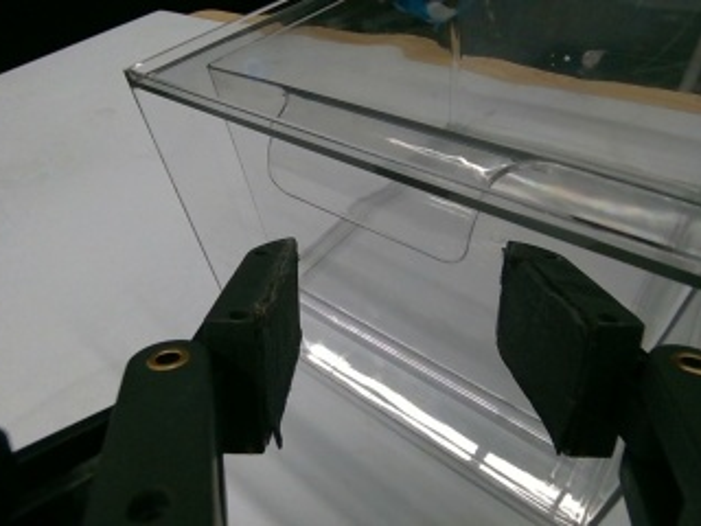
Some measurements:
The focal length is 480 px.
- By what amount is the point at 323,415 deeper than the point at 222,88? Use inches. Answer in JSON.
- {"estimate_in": 1.1}
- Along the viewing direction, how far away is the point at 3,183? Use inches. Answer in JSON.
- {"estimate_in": 12.9}
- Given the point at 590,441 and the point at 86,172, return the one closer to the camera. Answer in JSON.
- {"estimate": "point at 590,441"}
